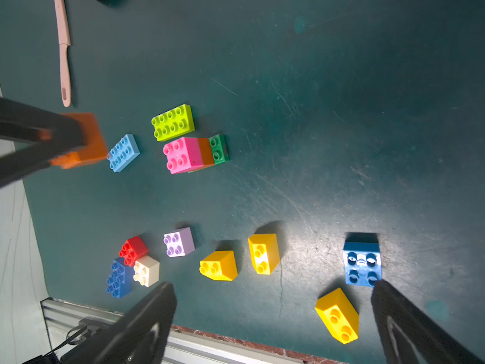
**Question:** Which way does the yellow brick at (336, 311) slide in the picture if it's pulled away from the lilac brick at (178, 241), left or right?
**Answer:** right

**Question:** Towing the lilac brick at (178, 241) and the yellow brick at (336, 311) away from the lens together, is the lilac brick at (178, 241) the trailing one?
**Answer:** no

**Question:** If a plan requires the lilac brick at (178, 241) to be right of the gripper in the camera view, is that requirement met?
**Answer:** no

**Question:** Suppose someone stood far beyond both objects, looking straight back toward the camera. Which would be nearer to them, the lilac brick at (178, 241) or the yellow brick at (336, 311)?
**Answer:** the lilac brick

